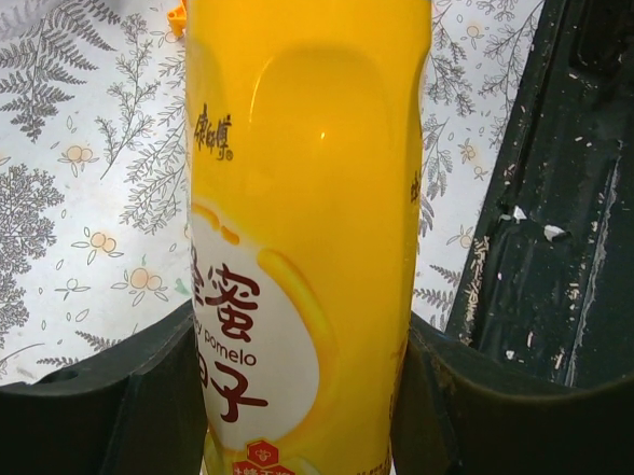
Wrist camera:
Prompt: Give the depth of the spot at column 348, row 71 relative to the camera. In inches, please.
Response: ~2.7 in

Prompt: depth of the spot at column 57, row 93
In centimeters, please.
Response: ~27.9 cm

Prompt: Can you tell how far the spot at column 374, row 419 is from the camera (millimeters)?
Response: ~90 mm

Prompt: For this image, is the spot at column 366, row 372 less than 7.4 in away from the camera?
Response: yes

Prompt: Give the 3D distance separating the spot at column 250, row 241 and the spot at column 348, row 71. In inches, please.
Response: ~1.3 in

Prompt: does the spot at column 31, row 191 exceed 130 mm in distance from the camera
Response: yes

